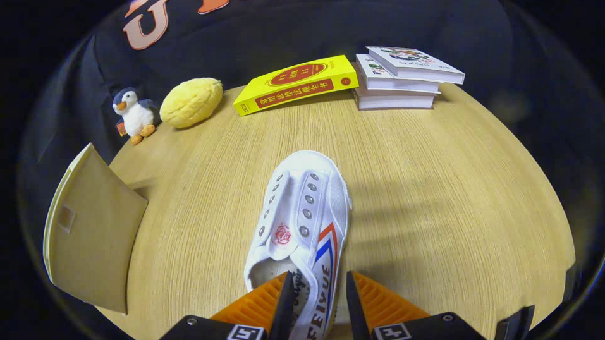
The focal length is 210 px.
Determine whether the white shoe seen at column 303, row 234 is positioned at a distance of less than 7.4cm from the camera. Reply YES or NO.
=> NO
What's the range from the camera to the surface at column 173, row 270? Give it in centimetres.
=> 21.1
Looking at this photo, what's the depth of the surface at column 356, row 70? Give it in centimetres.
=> 47.1
